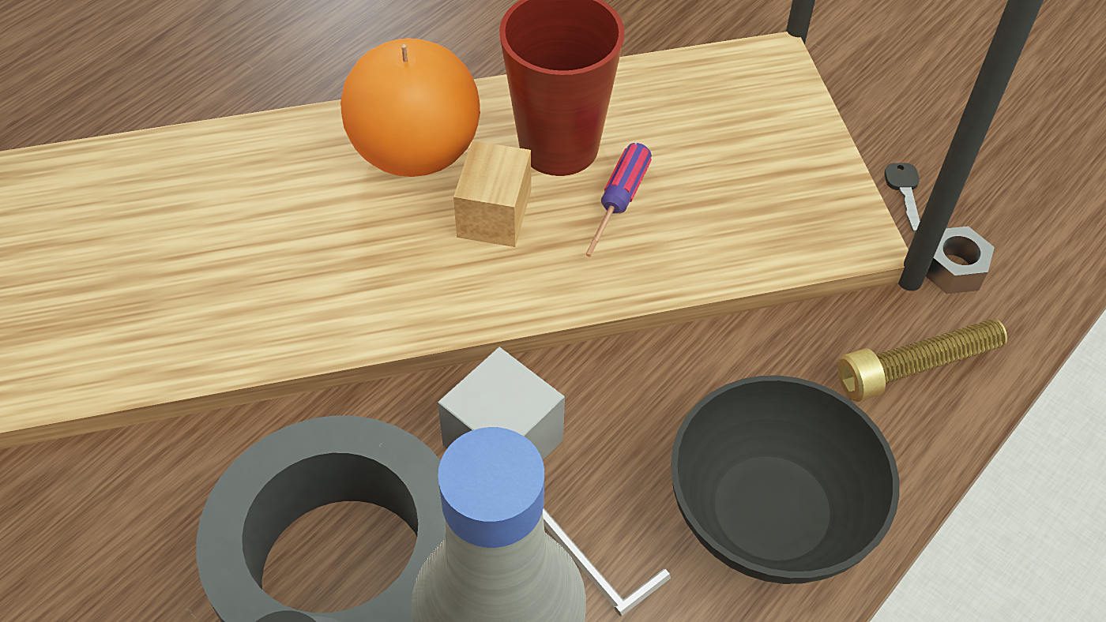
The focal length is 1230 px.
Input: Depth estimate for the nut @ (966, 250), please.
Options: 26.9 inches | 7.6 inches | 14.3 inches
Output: 26.9 inches
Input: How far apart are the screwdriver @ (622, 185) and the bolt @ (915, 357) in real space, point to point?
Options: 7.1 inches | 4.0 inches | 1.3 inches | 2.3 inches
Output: 7.1 inches
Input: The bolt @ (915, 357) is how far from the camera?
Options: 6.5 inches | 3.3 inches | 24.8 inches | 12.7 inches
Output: 24.8 inches
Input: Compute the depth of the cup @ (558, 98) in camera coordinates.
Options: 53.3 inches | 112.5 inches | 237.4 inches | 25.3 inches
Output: 25.3 inches
